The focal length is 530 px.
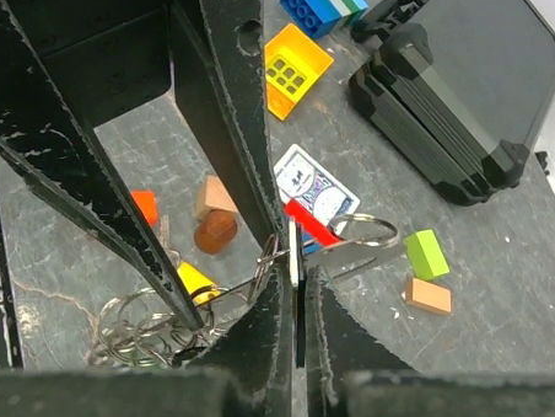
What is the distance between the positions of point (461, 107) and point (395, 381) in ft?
1.843

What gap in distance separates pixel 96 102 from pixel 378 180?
454mm

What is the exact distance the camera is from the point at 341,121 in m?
0.608

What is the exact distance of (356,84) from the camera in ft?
1.950

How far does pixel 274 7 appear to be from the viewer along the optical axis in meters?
0.637

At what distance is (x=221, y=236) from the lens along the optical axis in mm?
445

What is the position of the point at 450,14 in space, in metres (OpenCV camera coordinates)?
(0.200, -0.224, 0.604)

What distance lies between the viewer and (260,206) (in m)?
0.164

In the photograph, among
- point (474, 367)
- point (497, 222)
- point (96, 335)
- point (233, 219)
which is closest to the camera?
point (96, 335)

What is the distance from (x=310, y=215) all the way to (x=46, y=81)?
1.238 ft

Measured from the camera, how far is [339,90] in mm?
628

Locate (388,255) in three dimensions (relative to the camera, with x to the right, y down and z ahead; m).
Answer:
(0.113, 0.047, 0.530)

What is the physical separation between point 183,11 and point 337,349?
0.096m

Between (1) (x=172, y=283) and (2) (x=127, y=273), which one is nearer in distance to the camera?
(1) (x=172, y=283)

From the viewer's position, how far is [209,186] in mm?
457

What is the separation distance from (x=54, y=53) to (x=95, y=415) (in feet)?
0.431

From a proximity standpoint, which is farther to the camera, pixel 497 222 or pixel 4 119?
pixel 497 222

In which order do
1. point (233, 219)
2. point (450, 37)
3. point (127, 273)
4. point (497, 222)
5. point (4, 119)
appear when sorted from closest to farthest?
point (4, 119), point (127, 273), point (233, 219), point (450, 37), point (497, 222)

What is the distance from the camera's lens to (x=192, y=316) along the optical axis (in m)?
0.167

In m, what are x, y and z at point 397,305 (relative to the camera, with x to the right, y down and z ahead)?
(0.121, 0.098, 0.529)

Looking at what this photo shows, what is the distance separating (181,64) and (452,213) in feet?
1.724

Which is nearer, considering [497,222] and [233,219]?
[233,219]

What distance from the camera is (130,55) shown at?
16.3 cm
